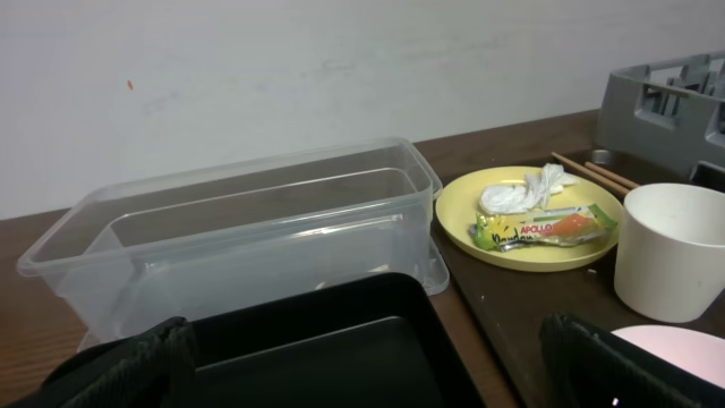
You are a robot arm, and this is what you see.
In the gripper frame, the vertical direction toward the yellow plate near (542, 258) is down.
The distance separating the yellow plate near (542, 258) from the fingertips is 299 millimeters.
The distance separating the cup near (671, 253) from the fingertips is 236 millimeters.
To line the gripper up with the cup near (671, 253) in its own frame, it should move 194 millimeters to the right and 57 millimeters down.
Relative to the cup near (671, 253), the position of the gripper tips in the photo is lower.
